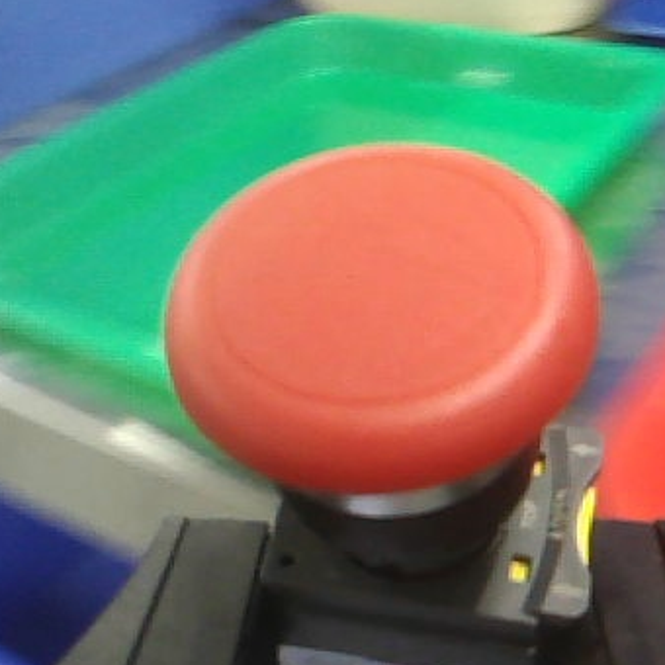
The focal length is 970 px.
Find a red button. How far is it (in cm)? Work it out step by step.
Position in the image: (382, 313)
Edge pixels: (169, 318), (597, 318)
Size in pixels = 597 - 169 = 428 px
Actual size: about 3.6 cm
Depth = focal length * actual size / size in pixels = 970 * 3.6 / 428 = 8.2 cm
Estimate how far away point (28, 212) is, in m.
0.461
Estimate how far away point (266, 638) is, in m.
0.102
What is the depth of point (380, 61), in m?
0.589
